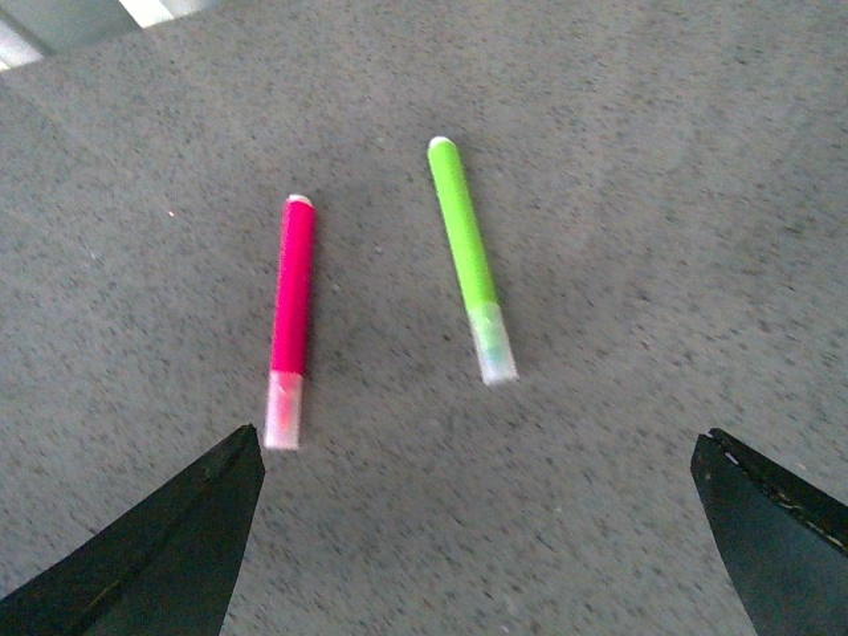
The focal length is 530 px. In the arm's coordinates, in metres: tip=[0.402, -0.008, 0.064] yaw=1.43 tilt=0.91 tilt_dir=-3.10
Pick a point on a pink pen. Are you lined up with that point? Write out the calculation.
Pink pen: pixel (298, 212)
Going straight down, the gripper lands at: (513, 490)
Offset right in the picture: about -0.105 m
Offset up in the picture: about 0.141 m
Picture right, in the arm's axes = (cos(yaw), sin(yaw)) = (cos(1.43), sin(1.43)) = (0.140, 0.990)
Picture up, in the arm's axes = (-sin(yaw), cos(yaw)) = (-0.990, 0.140)
Move = offset right * picture right + offset up * picture up = -0.105 * (0.140, 0.990) + 0.141 * (-0.990, 0.140) = (-0.154, -0.084) m
Goal = tip + move = (0.402, -0.008) + (-0.154, -0.084) = (0.248, -0.092) m
Length of the move = sqrt((-0.154)^2 + (-0.084)^2) = 0.175 m
Lined up (within 0.02 m)? 0.175 >= 0.02, so no
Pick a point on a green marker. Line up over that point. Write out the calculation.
Green marker: pixel (496, 361)
Going straight down, the gripper lands at: (513, 490)
Offset right in the picture: about -0.004 m
Offset up in the picture: about 0.056 m
Picture right, in the arm's axes = (cos(yaw), sin(yaw)) = (cos(1.43), sin(1.43)) = (0.140, 0.990)
Picture up, in the arm's axes = (-sin(yaw), cos(yaw)) = (-0.990, 0.140)
Move = offset right * picture right + offset up * picture up = -0.004 * (0.140, 0.990) + 0.056 * (-0.990, 0.140) = (-0.056, 0.004) m
Goal = tip + move = (0.402, -0.008) + (-0.056, 0.004) = (0.346, -0.004) m
Length of the move = sqrt((-0.056)^2 + 0.004^2) = 0.056 m
Lined up before moving (within 0.02 m)? 0.056 >= 0.02, so no
